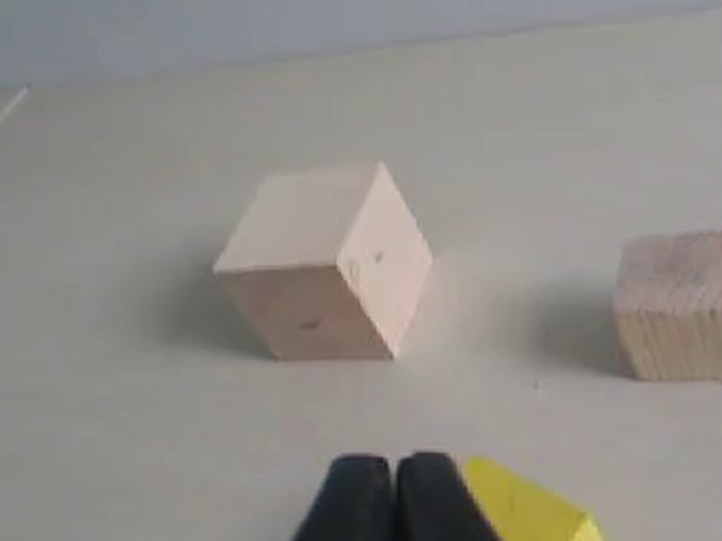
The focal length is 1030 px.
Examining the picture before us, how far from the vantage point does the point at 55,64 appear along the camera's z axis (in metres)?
1.054

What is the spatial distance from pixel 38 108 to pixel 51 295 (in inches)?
13.01

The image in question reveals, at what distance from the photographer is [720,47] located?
647 mm

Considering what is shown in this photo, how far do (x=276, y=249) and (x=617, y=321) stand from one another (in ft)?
0.585

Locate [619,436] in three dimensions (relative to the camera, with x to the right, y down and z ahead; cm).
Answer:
(11.7, 7.5, 47.0)

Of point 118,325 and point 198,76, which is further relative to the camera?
point 198,76

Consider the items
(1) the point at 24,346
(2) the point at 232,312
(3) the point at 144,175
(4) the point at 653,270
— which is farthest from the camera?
(3) the point at 144,175

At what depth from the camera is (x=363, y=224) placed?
0.531 metres

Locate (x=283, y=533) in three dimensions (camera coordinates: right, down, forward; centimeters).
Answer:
(-3.8, 12.8, 51.2)

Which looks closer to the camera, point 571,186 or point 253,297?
point 253,297

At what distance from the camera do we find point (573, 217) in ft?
1.926

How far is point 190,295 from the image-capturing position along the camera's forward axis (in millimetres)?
686

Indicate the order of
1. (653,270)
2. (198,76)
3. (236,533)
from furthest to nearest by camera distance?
1. (198,76)
2. (236,533)
3. (653,270)

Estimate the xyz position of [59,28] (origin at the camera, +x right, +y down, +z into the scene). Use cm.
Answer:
(-29.1, -23.4, 100.7)

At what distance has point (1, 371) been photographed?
0.714m

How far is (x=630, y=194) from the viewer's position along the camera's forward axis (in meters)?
0.583

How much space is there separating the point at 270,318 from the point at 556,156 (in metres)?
0.206

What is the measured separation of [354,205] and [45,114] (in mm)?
565

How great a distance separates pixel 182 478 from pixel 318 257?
15.0 centimetres

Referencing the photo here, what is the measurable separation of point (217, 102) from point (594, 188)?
15.36 inches

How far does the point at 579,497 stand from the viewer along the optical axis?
0.457 metres

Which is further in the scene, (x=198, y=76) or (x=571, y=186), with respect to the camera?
(x=198, y=76)

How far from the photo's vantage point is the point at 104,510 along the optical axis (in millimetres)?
576
